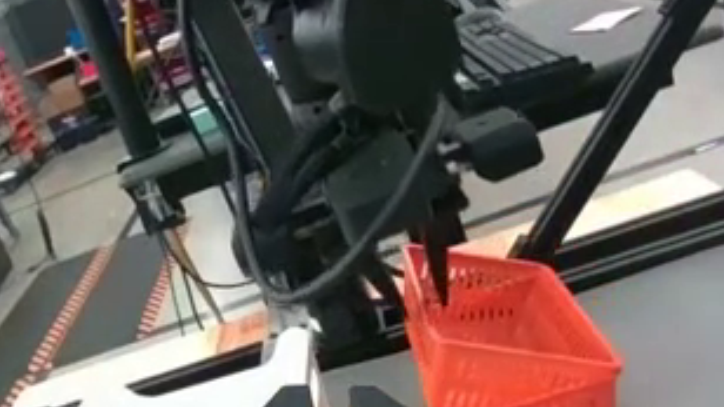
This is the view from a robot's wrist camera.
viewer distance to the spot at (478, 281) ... 0.69 meters
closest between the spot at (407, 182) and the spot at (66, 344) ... The spot at (407, 182)
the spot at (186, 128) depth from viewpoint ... 1.11 meters
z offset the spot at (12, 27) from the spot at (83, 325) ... 1.92 meters
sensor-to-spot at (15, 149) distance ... 5.02 meters
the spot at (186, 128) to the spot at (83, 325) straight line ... 2.36 meters
